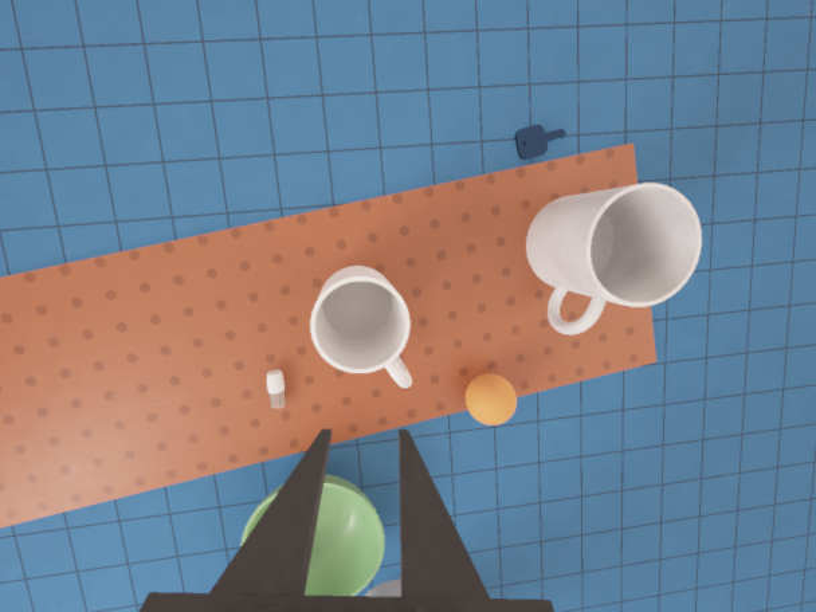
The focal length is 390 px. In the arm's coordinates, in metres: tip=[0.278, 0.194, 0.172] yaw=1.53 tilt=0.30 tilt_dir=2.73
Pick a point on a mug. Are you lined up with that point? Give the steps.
Mug: at (361, 324)
Where the gripper would land: (355, 324)
Gap right in the image ≈ 0.006 m
Gap up in the image ≈ 0.000 m
Image right, in the arm's axes = (cos(yaw), sin(yaw)) = (cos(1.53), sin(1.53)) = (0.041, 0.999)
Image up, in the arm's axes = (-sin(yaw), cos(yaw)) = (-0.999, 0.041)
Move = gap right × image right + gap up × image up = 0.006 × (0.041, 0.999) + 0.000 × (-0.999, 0.041) = (0.000, 0.006) m
Goal = tip + move = (0.278, 0.194) + (0.000, 0.006) = (0.278, 0.200) m
Length of the move = √(0.000² + 0.006²) = 0.006 m
Lined up (within 0.02 m)? 0.006 < 0.02, so yes
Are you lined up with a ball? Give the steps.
Ball: at (490, 399)
Where the gripper would land: (355, 324)
Gap right in the image ≈ 0.115 m
Gap up in the image ≈ -0.058 m
Image right, in the arm's axes = (cos(yaw), sin(yaw)) = (cos(1.53), sin(1.53)) = (0.041, 0.999)
Image up, in the arm's axes = (-sin(yaw), cos(yaw)) = (-0.999, 0.041)
Move = gap right × image right + gap up × image up = 0.115 × (0.041, 0.999) + (-0.058) × (-0.999, 0.041) = (0.063, 0.113) m
Goal = tip + move = (0.278, 0.194) + (0.063, 0.113) = (0.341, 0.307) m
Length of the move = √(0.063² + 0.113²) = 0.129 m
Lined up (within 0.02 m)? 0.129 ≥ 0.02, so no
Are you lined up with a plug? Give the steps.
Plug: at (275, 388)
Where the gripper would land: (355, 324)
Gap right in the image ≈ -0.071 m
Gap up in the image ≈ -0.055 m
Image right, in the arm's axes = (cos(yaw), sin(yaw)) = (cos(1.53), sin(1.53)) = (0.041, 0.999)
Image up, in the arm's axes = (-sin(yaw), cos(yaw)) = (-0.999, 0.041)
Move = gap right × image right + gap up × image up = -0.071 × (0.041, 0.999) + (-0.055) × (-0.999, 0.041) = (0.052, -0.073) m
Goal = tip + move = (0.278, 0.194) + (0.052, -0.073) = (0.330, 0.121) m
Length of the move = √(0.052² + (-0.073)²) = 0.090 m
Lined up (within 0.02 m)? 0.090 ≥ 0.02, so no
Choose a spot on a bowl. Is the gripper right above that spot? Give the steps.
Bowl: at (338, 540)
Where the gripper would land: (355, 324)
Gap right in the image ≈ -0.016 m
Gap up in the image ≈ -0.217 m
Image right, in the arm's axes = (cos(yaw), sin(yaw)) = (cos(1.53), sin(1.53)) = (0.041, 0.999)
Image up, in the arm's axes = (-sin(yaw), cos(yaw)) = (-0.999, 0.041)
Move = gap right × image right + gap up × image up = -0.016 × (0.041, 0.999) + (-0.217) × (-0.999, 0.041) = (0.216, -0.025) m
Goal = tip + move = (0.278, 0.194) + (0.216, -0.025) = (0.494, 0.169) m
Length of the move = √(0.216² + (-0.025)²) = 0.217 m
Lined up (within 0.02 m)? 0.217 ≥ 0.02, so no
